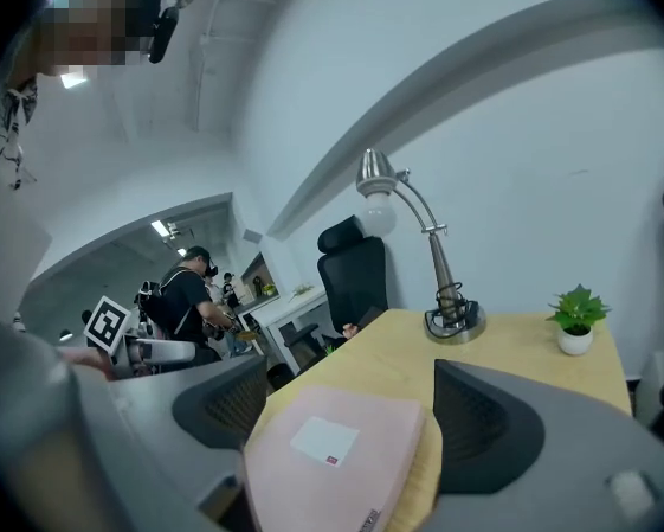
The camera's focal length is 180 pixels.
So how far away from us is the spot at pixel (416,239) in this picture? Tell me briefly.
Approximately 0.797 meters.

The spot at pixel (430,125) or the spot at pixel (392,395), farther from camera? Tell me briefly.
It's the spot at pixel (430,125).

How far off is the spot at pixel (290,314) from whoever took this picture? Tell me briefly.
The camera is 1.140 meters from the spot at pixel (290,314).

Checking: how far is the spot at pixel (224,241) from my camera right now? Tell me briefly.
It's roughly 5.423 meters from the lens.

Which is more close to camera, the spot at pixel (258,148) or the spot at pixel (471,212)? Tell me briefly.
Closer: the spot at pixel (471,212)

From the spot at pixel (430,125), how far is the spot at pixel (392,395)? Tell me briefly.
Roughly 0.889 meters in a straight line.

